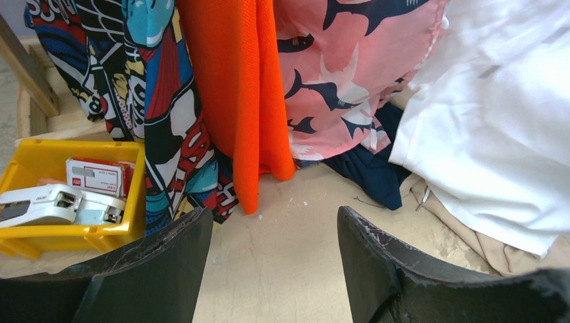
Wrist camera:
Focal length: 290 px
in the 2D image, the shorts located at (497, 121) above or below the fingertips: Above.
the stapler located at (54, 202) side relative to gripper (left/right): Left.
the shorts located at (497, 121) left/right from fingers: Right 298 mm.
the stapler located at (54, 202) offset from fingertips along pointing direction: 85 mm.
